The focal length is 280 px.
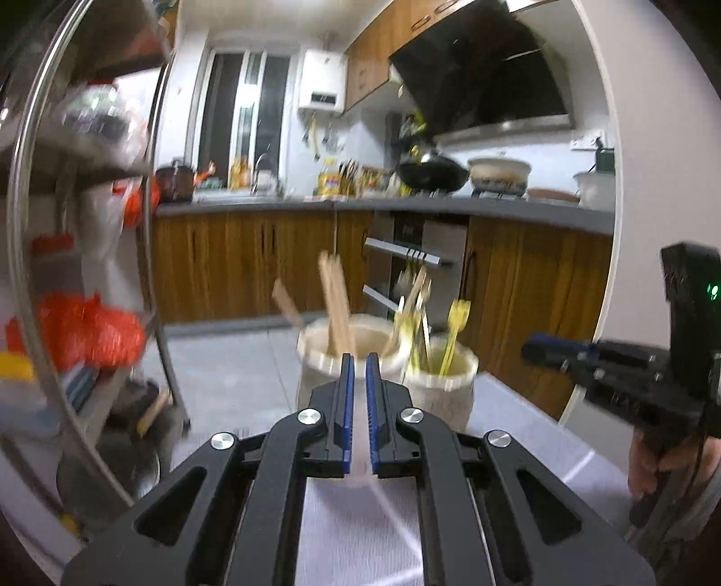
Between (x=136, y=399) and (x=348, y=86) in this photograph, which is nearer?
(x=136, y=399)

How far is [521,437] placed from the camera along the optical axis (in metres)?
0.255

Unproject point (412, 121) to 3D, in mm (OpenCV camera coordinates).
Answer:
(359, -1136, 1529)

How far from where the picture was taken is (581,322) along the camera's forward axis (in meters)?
0.410

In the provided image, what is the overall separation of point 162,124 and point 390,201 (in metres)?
1.779

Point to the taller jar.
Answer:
(316, 374)

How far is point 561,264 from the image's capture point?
1.469ft

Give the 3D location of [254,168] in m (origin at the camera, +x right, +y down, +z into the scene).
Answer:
(-0.792, -0.985, 1.883)

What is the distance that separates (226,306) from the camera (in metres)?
1.523

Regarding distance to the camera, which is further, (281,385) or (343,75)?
(343,75)

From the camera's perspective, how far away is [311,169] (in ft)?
6.596

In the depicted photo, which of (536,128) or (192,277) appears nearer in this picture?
(536,128)

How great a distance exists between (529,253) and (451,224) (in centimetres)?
27.8

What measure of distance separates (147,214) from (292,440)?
0.818 meters

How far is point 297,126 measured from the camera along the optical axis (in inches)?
73.63

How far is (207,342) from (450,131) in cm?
184.9

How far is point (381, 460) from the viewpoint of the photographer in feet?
0.218

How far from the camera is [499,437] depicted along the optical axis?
65mm
